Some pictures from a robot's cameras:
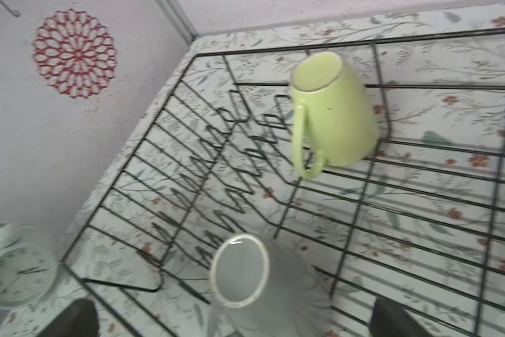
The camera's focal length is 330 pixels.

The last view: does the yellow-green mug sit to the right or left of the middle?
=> Right.
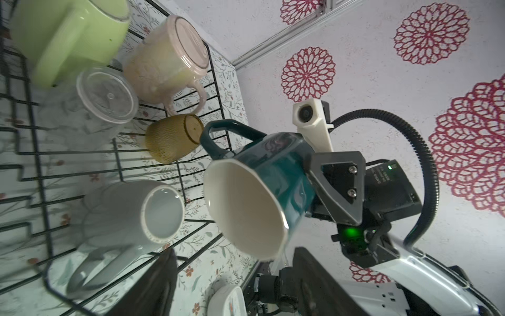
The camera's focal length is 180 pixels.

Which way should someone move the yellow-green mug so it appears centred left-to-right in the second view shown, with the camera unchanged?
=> Right.
